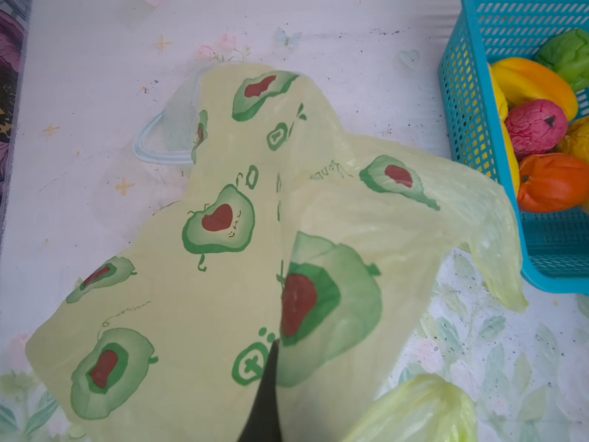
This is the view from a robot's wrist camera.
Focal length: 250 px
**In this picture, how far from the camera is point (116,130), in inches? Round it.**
Around 14 in

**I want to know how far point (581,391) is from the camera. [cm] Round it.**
Around 33 cm

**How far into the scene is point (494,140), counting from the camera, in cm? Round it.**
Around 26 cm

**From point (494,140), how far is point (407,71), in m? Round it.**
Around 0.19 m

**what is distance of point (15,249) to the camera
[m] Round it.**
Around 0.31 m

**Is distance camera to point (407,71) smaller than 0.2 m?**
No

